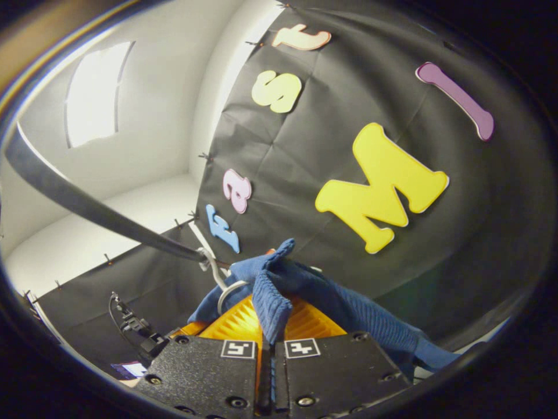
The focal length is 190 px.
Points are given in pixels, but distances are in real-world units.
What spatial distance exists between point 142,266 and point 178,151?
5.383 feet

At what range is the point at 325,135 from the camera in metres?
0.549

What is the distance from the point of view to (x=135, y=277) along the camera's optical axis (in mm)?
950

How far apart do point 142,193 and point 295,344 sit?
2542 mm

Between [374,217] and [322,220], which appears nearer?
[374,217]

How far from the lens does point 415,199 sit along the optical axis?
0.398 metres

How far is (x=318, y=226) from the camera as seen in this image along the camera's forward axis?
2.065 feet

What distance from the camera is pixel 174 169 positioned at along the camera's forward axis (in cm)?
213.6

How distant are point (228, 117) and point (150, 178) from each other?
1.786 metres

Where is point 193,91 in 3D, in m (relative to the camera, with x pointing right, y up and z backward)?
(-0.912, 1.477, -1.496)

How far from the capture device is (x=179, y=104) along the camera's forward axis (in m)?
1.517

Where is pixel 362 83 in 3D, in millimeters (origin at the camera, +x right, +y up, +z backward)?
(259, 430, -396)

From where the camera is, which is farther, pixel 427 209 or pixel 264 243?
pixel 264 243

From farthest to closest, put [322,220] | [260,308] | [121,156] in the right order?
[121,156]
[322,220]
[260,308]

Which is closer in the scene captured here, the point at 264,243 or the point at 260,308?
the point at 260,308

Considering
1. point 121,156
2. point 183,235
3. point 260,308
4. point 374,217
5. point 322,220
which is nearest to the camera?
point 260,308

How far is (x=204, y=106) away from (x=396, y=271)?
2.144m

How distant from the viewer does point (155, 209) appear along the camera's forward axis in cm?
184.6

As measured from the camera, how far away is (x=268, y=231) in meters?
0.798

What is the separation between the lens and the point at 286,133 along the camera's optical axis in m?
0.649

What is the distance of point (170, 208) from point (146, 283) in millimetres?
1182

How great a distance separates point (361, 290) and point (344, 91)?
742mm

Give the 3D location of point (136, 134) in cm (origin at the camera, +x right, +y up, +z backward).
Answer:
(-151.7, 94.5, -142.3)
